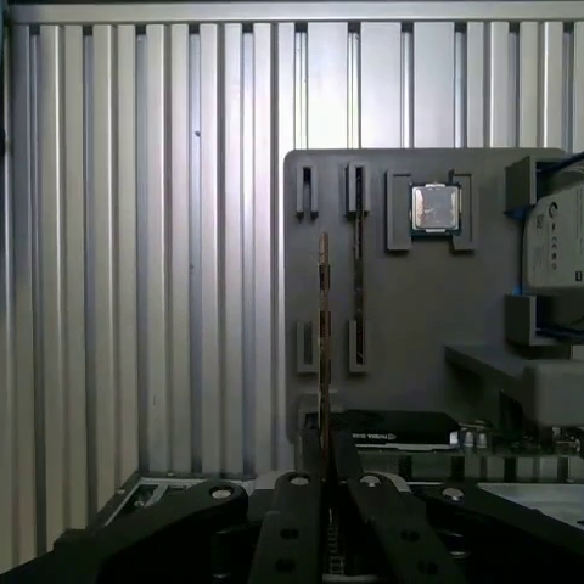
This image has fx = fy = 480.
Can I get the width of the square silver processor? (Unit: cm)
3.3 cm
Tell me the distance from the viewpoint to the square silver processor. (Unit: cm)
33.4 cm
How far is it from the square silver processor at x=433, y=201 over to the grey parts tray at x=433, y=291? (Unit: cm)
6.4 cm
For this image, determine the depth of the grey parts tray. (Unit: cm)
34.7 cm
